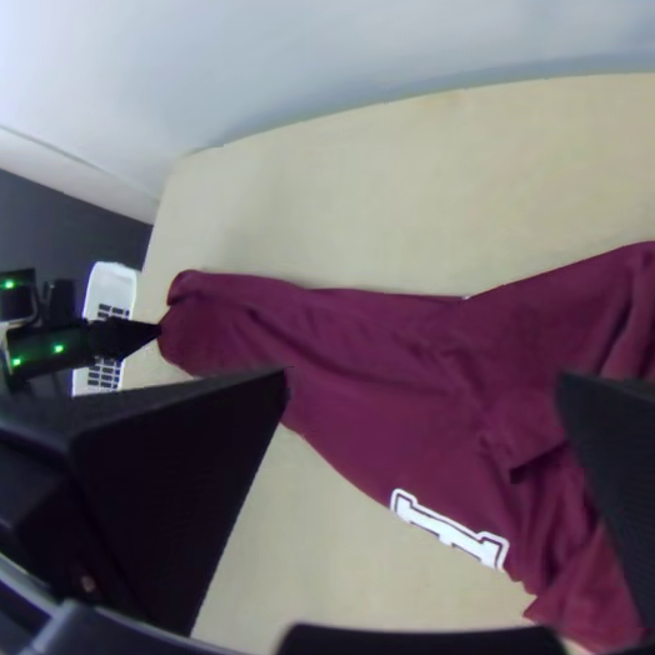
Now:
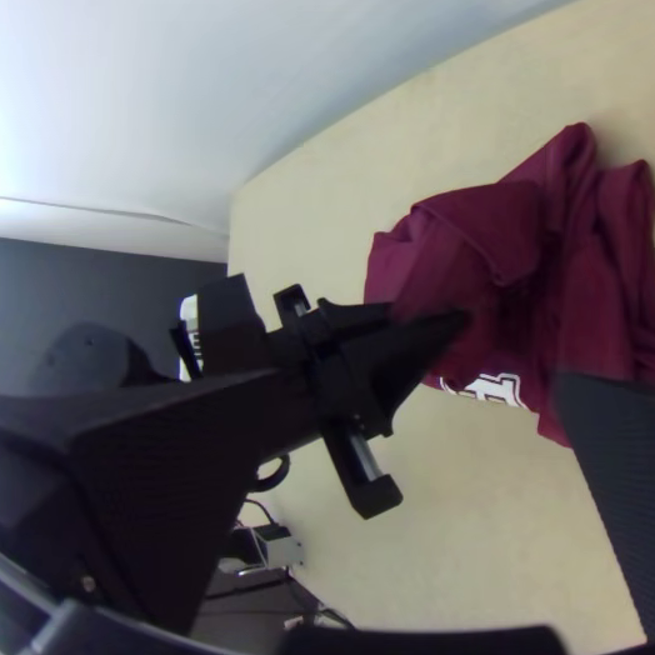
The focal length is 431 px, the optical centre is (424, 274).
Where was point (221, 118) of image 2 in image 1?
[178, 71]
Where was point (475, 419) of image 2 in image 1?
[427, 555]
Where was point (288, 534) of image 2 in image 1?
hidden
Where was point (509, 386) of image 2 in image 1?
[490, 547]
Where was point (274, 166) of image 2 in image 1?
[224, 145]
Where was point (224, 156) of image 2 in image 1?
[170, 117]
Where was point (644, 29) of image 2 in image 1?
out of view
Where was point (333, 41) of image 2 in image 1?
[347, 14]
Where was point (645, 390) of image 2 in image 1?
on the gripper
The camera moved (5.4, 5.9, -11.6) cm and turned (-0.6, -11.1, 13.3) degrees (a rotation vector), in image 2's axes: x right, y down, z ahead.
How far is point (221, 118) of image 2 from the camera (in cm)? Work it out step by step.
Match in image 1: (178, 71)
Lens distortion: too large to triangulate
Depth by eye ~ 60.0 cm
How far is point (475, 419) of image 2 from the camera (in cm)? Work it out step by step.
Match in image 1: (427, 555)
Lens distortion: too large to triangulate
Depth by eye ~ 37.5 cm
